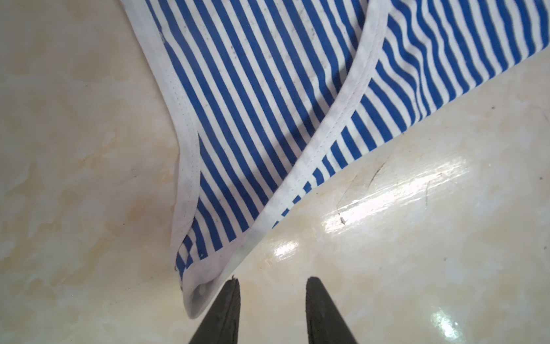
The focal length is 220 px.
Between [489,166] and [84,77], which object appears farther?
[489,166]

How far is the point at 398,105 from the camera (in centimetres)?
13.4

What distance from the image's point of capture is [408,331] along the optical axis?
0.533 ft

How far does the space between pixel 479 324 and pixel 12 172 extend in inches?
13.01

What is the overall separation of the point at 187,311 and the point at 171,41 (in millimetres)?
142

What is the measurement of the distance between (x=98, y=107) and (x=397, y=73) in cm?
18.2

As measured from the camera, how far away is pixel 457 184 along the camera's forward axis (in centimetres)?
15.2

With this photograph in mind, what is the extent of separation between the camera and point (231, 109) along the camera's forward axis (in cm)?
13.7

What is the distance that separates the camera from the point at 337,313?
0.243 ft

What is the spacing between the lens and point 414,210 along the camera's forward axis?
152 mm

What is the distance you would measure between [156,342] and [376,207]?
17.3 cm

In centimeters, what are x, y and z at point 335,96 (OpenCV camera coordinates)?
(3.7, -4.3, 13.6)

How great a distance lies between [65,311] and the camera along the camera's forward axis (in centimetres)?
14.5

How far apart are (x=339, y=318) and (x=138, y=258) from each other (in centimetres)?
13.3

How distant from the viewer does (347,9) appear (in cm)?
13.2

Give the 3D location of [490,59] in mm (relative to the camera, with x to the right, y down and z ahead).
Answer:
(133, -65, 139)

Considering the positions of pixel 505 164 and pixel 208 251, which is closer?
pixel 208 251

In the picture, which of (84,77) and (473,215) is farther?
(473,215)

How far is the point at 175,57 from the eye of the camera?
0.131m

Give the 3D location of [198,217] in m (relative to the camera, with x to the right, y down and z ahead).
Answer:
(-0.050, 0.028, 0.143)

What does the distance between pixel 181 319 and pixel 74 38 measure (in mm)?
179
